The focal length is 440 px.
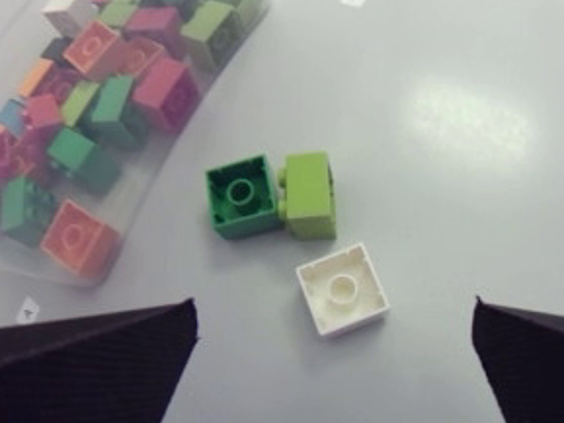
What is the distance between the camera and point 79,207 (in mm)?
188

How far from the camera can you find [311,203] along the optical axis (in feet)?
0.626

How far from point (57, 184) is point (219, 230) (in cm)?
8.0

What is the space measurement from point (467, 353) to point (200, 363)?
0.418 ft

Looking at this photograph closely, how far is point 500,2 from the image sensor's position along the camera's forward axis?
25.1 cm

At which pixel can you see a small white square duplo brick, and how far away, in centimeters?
(342, 289), 18.6 centimeters

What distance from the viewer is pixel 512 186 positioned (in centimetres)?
20.6

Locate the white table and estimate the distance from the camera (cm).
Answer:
(547, 174), 20.3 cm

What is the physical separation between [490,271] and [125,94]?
0.190 metres

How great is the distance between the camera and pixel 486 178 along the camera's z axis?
0.210 metres

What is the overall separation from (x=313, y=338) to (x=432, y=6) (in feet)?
0.724

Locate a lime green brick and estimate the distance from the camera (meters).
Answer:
[309, 192], 0.193 meters

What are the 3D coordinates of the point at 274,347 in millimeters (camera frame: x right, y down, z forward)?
(-5, 65, 203)

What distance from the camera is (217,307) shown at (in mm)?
216

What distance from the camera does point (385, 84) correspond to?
0.243 m

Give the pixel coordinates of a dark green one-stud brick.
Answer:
(242,195)

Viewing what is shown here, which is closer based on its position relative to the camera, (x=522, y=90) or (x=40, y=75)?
(x=40, y=75)

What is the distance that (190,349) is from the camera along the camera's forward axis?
0.104m

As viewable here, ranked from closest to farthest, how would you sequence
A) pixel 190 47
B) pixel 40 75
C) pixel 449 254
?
1. pixel 40 75
2. pixel 449 254
3. pixel 190 47

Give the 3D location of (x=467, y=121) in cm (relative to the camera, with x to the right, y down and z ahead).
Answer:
(10.1, -4.9, 22.4)

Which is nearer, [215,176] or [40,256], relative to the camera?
[40,256]
